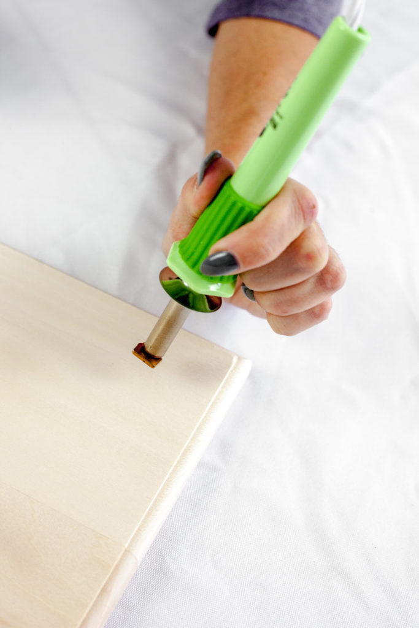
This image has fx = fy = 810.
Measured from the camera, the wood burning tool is 36.0 cm away.
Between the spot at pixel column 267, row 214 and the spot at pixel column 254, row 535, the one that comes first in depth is the spot at pixel column 267, row 214.
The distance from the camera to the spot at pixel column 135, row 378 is 45.1 cm.
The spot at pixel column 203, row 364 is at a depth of 46.6 cm.
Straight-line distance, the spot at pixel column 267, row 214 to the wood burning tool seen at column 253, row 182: 1.7 cm.
